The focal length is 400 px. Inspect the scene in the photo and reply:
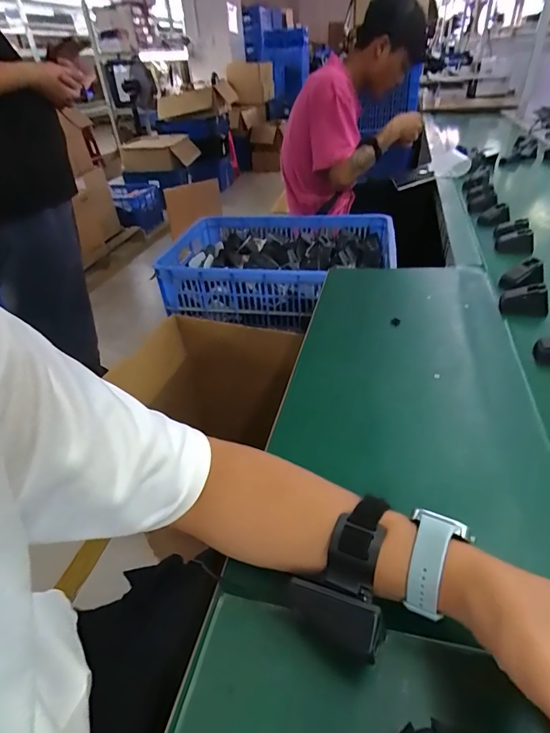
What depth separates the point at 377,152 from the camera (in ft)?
4.264

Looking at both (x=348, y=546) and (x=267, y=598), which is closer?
(x=348, y=546)

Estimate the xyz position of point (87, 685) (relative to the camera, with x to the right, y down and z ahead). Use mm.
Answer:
(-167, 285, 359)

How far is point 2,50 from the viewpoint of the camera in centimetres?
99.4

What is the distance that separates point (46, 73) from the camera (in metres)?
1.007

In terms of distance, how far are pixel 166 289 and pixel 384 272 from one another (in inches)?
21.72

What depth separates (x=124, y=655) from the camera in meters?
0.442

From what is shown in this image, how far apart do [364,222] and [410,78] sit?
61.99 inches

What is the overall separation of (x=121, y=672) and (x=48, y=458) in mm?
332

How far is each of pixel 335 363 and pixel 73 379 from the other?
455 mm

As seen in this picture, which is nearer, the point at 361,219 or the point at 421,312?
the point at 421,312

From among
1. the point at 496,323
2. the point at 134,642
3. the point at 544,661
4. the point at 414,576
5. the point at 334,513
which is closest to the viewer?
the point at 544,661

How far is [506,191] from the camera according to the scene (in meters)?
1.748

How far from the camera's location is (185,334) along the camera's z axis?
103.4cm

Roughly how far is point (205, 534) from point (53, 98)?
3.954 feet

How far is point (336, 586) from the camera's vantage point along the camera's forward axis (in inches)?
11.37

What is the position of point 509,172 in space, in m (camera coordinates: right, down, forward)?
(0.945, -0.783, 1.618)

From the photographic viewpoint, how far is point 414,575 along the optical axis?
0.279 metres

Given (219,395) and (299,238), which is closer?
(219,395)

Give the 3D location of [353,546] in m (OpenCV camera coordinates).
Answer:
(0.056, 0.128, 0.286)

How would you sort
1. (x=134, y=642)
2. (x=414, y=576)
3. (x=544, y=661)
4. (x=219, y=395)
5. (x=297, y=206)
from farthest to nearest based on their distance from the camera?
(x=297, y=206) → (x=219, y=395) → (x=134, y=642) → (x=414, y=576) → (x=544, y=661)

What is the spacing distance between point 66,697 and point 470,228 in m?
1.149

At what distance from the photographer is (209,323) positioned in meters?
0.990
